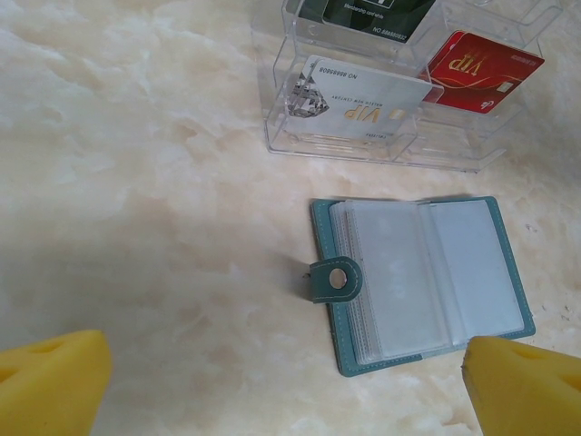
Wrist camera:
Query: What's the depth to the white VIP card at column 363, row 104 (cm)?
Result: The depth is 22.5 centimeters.
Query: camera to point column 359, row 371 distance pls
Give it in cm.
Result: Its depth is about 19.6 centimeters.
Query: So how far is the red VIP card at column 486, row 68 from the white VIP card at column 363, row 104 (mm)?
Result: Roughly 100 millimeters.
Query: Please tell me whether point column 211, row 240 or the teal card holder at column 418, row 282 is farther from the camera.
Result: The teal card holder at column 418, row 282 is further away.
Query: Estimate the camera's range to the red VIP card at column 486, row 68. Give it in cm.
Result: I'd say 24.8 centimeters.
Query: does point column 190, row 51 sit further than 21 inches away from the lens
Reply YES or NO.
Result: NO.
